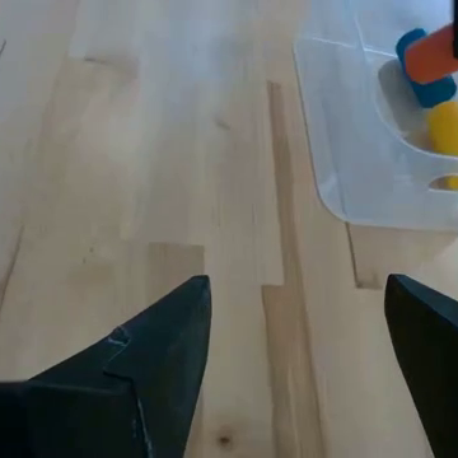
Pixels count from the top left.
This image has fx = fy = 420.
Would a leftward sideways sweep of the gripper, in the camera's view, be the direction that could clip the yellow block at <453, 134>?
no

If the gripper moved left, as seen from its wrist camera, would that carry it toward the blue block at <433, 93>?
no

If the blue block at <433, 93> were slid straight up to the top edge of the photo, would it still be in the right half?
yes

